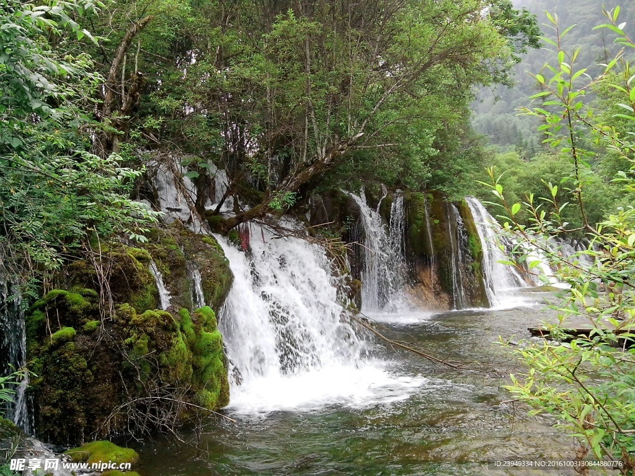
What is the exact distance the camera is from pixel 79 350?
5.02 metres

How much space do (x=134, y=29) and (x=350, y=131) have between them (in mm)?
4766

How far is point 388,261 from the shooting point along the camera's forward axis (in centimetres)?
1527

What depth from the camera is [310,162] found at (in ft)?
33.6

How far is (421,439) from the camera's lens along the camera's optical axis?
5199 millimetres

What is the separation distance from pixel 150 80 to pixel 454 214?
1192cm

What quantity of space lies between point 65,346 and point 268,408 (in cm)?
293

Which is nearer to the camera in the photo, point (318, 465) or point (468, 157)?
point (318, 465)

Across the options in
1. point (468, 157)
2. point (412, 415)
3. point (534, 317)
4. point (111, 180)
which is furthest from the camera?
point (468, 157)

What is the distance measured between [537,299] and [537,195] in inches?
551

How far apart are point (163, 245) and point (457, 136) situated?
15.3 meters

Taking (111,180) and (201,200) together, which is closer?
(111,180)

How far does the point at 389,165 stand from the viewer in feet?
41.5

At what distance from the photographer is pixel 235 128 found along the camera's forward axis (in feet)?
33.2

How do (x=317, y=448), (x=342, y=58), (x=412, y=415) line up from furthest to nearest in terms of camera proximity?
(x=342, y=58) > (x=412, y=415) > (x=317, y=448)

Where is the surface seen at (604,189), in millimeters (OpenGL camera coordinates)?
(12258, 2080, -17734)

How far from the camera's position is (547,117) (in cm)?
230

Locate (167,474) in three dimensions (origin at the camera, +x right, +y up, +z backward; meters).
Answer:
(-1.57, -2.47, -4.33)

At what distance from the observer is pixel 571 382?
2.38m

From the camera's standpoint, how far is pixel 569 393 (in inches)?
95.9

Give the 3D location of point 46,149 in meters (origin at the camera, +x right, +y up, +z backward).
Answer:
(-3.31, 1.08, -5.06)

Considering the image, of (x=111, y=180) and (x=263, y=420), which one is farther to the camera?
(x=263, y=420)

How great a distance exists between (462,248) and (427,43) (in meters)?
9.22
